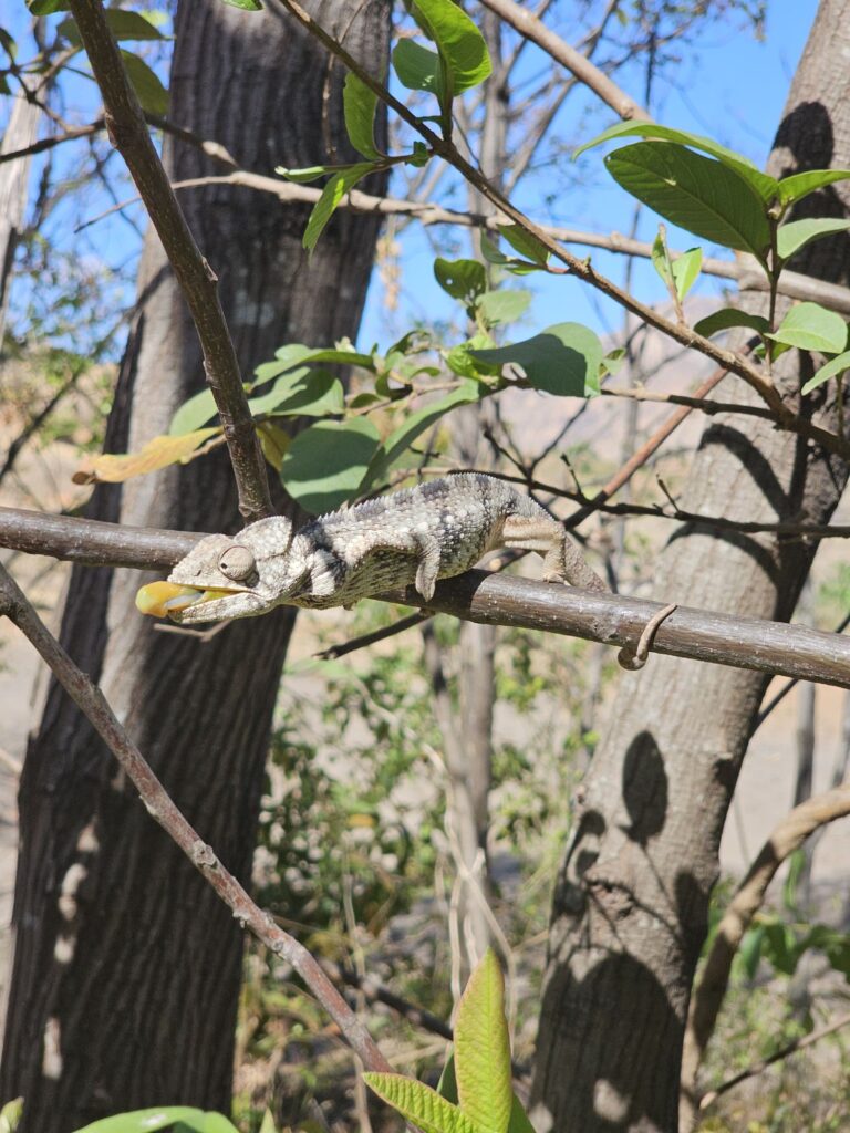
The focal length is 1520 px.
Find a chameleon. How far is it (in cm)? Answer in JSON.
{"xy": [364, 551], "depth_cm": 55.8}
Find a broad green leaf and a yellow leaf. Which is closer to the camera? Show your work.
Broad green leaf: pixel (695, 143), depth ≈ 46.3 cm
Yellow leaf: pixel (143, 458), depth ≈ 59.6 cm
Compare the depths: 46.3 < 59.6
Closer to the camera: broad green leaf
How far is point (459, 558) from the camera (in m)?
0.559
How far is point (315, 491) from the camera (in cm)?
56.8
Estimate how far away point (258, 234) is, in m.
0.797
